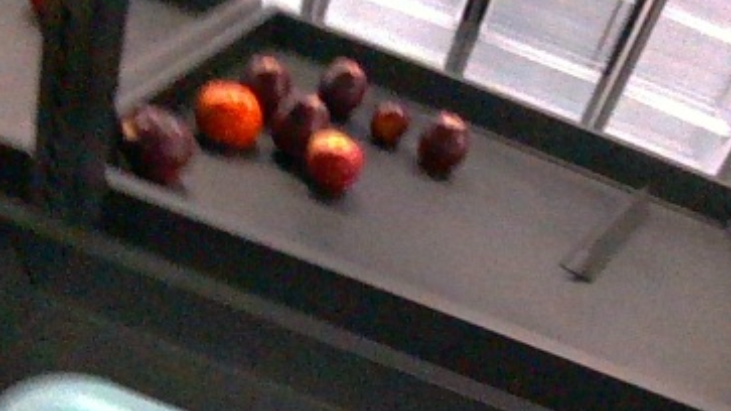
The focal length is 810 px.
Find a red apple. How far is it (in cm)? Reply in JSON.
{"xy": [337, 158], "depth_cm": 106.7}
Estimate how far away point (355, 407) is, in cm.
74.0
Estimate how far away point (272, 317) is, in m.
0.71
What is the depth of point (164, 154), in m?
0.94
